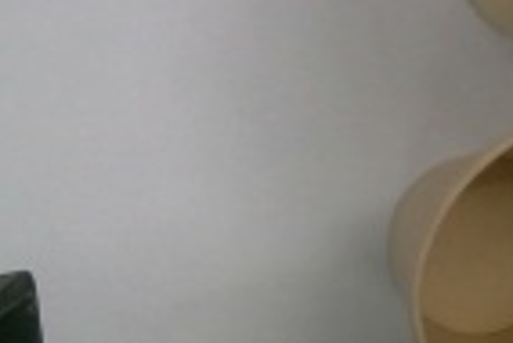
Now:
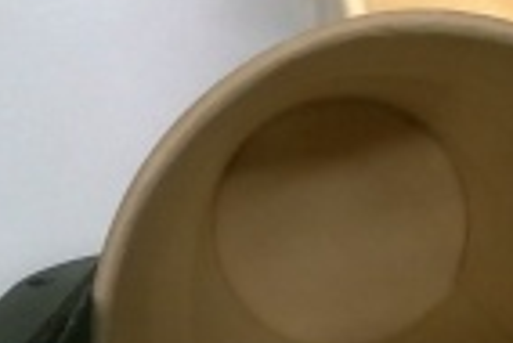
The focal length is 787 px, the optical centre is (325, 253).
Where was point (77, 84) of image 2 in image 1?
[62, 8]
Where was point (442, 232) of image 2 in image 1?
moved
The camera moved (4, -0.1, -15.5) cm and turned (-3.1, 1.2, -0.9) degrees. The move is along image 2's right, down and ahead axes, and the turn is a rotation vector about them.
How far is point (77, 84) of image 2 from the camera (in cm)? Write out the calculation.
Same point in image 1: (62, 8)
Lens distortion: small
With the camera's turn undone = (62, 8) rotated by (3.1, -1.2, 0.9) degrees = (43, -46)
Disparity in y = -46 - 84 = -130 px
Pixels from centre = -46 - 253 = -299 px
Depth = (focal length * move down - pixels from centre * move ahead) / disparity = (787 * (-0.1) - (-299) * (-15.5)) / (-130) = (-78.7 - 4634.5) / (-130) = -4713.2 / (-130) = 36.3 cm
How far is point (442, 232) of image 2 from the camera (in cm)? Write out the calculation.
Same point in image 1: it moved, so can't triangulate
Depth by eye ~ 15.0 cm
